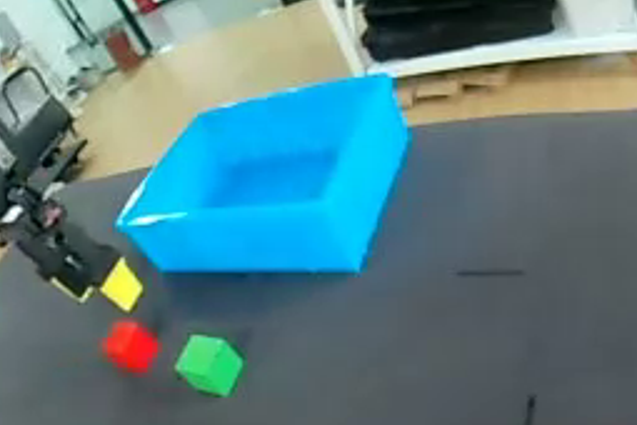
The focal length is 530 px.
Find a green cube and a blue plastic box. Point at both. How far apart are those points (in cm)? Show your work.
Green cube: at (213, 366), depth ≈ 34.9 cm
Blue plastic box: at (273, 183), depth ≈ 51.0 cm
Difference across the image ≈ 15.4 cm
Depth difference = 51.0 - 34.9 = 16.1 cm
Distance = sqrt(difference across the image^2 + depth difference^2) = sqrt(15.4^2 + 16.1^2) = 22.3 cm
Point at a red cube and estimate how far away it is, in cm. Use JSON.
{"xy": [128, 346], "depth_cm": 39.8}
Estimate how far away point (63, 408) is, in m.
0.418
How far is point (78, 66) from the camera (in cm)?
401.6
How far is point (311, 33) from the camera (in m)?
2.789
